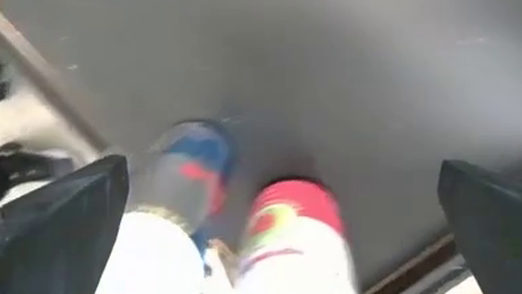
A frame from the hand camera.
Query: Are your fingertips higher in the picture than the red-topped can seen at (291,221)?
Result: Yes.
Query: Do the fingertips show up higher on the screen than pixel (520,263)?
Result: Yes.
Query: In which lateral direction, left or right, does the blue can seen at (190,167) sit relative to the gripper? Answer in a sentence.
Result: To bring the tool in line with the blue can seen at (190,167), nudge it left.
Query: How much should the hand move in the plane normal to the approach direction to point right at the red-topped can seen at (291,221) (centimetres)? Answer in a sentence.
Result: The in-plane displacement from the gripper axis to the red-topped can seen at (291,221) amounts to 1.6 centimetres right and 9.9 centimetres down.
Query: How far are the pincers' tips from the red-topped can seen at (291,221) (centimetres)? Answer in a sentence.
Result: The gap from the gripper tips to the red-topped can seen at (291,221) is around 15.1 centimetres.
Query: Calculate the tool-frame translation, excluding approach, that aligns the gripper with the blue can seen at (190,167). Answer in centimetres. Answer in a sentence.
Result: To line the gripper up with the blue can seen at (190,167) in its own frame, it should move 4.1 centimetres left and 6.7 centimetres down.
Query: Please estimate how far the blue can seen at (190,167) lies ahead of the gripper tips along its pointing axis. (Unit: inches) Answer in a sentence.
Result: Moving straight along its axis, the tool tip reaches the level of the blue can seen at (190,167) after 4.7 inches.
